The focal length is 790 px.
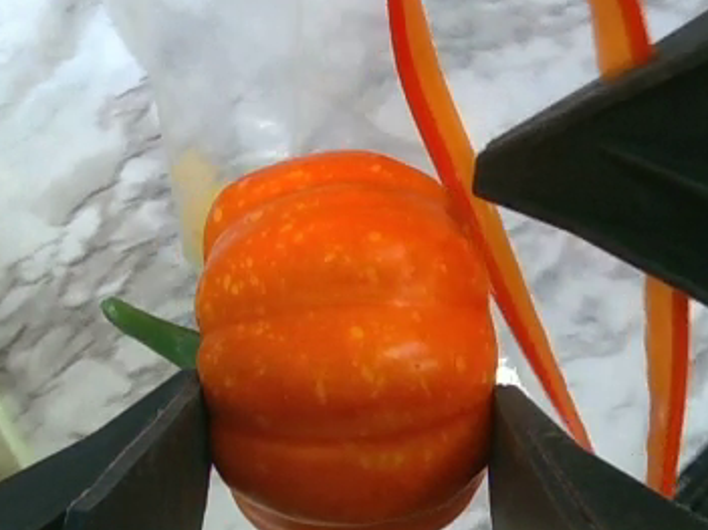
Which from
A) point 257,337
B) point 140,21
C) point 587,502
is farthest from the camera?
point 140,21

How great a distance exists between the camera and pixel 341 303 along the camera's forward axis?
12.8 cm

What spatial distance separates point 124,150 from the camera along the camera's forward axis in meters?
0.437

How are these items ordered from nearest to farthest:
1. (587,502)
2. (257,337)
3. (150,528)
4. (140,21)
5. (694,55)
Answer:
(587,502)
(150,528)
(257,337)
(694,55)
(140,21)

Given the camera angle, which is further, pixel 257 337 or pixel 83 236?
pixel 83 236

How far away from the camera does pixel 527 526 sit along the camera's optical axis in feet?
0.336

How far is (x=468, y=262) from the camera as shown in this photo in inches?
5.49

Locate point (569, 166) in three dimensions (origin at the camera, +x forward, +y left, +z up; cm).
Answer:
(18.6, -5.1, 2.3)

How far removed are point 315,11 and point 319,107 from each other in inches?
2.56

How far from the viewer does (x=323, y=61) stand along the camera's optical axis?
49.3cm

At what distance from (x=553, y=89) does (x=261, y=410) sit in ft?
1.557

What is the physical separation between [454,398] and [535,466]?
29 millimetres

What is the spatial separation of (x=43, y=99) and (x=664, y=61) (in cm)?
35.6

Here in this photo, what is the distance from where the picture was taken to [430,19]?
1.732 feet

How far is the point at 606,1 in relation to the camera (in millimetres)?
173

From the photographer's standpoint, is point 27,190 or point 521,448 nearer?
point 521,448

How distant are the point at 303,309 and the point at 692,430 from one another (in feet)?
1.560

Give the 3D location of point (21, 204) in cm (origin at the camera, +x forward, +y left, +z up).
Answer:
(41.2, 17.1, 3.1)

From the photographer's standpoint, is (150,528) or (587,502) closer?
(587,502)

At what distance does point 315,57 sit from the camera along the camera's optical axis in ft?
1.614

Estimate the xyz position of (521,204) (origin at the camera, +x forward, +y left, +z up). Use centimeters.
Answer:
(19.9, -4.2, 1.5)

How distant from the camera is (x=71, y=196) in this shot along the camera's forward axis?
0.421m

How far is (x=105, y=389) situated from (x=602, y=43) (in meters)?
0.311
